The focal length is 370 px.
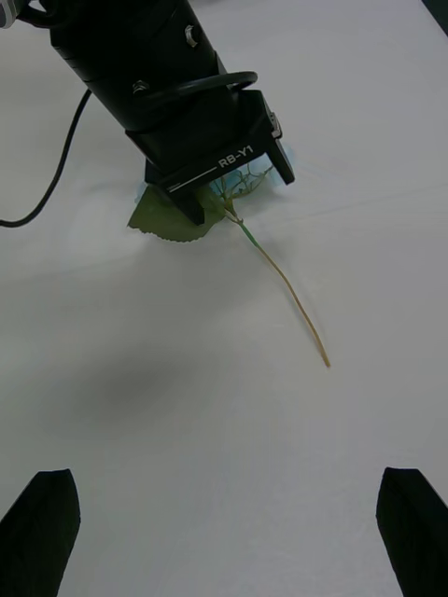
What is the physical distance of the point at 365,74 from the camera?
0.491 meters

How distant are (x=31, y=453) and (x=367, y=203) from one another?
1.416 ft

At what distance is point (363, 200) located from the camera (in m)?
0.415

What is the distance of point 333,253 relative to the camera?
39.3 centimetres

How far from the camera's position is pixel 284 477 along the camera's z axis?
315mm

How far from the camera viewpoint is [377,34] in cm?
51.9

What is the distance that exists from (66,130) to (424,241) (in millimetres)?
469

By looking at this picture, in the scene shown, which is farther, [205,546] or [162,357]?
[162,357]

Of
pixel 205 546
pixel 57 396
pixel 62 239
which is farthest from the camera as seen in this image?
pixel 62 239

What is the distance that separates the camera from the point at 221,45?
0.536 meters

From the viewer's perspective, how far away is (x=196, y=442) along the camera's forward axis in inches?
13.03

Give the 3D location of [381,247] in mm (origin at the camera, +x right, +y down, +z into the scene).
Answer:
(173, -56, 391)

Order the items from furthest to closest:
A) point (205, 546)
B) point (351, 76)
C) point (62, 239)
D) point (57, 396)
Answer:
point (351, 76), point (62, 239), point (57, 396), point (205, 546)

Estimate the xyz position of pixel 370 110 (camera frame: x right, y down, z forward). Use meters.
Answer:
(0.193, -0.243, 0.465)

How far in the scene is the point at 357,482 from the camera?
309 millimetres

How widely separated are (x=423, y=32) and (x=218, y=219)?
420 millimetres

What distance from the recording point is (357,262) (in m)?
0.386

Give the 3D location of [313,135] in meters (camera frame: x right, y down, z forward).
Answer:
(0.117, -0.206, 0.457)

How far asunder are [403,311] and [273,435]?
17.8 cm

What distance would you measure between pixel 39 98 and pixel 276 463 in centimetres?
56.9

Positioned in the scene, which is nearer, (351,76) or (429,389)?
(429,389)

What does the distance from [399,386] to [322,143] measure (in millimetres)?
300

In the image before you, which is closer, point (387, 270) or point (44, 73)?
point (387, 270)
